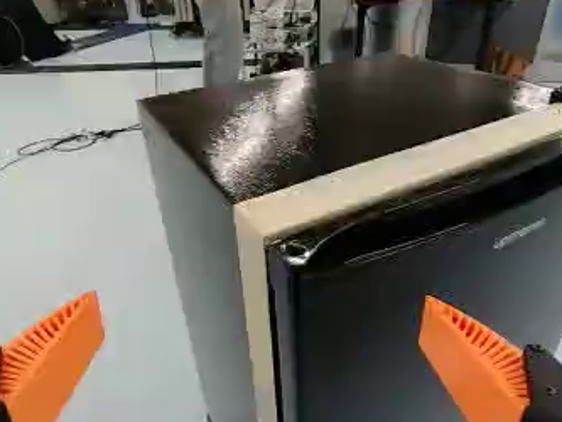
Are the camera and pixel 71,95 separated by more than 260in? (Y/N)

N

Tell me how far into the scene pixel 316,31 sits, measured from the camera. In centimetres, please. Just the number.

318.6

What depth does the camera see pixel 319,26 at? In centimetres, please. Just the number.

342.9

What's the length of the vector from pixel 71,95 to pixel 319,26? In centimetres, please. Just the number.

232.9

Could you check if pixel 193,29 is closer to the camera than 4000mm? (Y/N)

N

